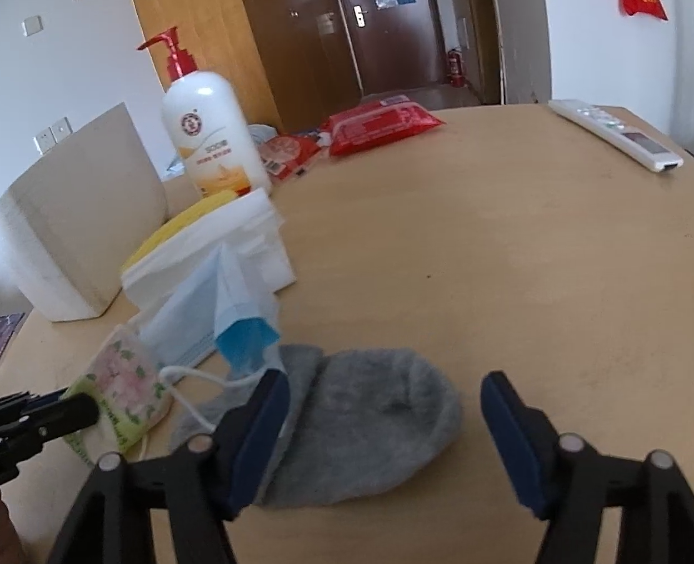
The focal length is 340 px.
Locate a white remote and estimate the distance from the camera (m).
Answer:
(614,134), 0.229 m

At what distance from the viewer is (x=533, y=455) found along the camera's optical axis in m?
0.065

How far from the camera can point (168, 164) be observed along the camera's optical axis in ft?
4.936

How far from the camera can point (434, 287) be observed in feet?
0.594

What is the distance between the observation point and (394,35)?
3.007m

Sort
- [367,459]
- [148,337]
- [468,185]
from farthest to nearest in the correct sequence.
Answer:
[468,185]
[148,337]
[367,459]

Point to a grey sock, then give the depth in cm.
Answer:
(367, 420), 12.9 cm

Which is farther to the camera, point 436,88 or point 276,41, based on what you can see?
point 436,88

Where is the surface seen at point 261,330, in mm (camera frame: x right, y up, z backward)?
(-36, -20, -138)

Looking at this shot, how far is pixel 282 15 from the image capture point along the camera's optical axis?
149.1 centimetres

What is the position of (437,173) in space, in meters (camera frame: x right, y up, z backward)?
(0.075, 0.092, -0.270)

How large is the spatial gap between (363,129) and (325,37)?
106.40 inches

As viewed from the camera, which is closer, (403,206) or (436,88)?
(403,206)

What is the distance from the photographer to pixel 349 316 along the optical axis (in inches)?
7.23

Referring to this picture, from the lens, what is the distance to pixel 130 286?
0.624ft

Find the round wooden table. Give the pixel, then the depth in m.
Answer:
(550, 298), 0.152 m

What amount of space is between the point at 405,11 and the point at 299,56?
2045mm

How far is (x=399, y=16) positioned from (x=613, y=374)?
4.005 meters

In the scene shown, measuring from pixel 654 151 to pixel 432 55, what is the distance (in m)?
3.826

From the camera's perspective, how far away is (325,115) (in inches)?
86.38
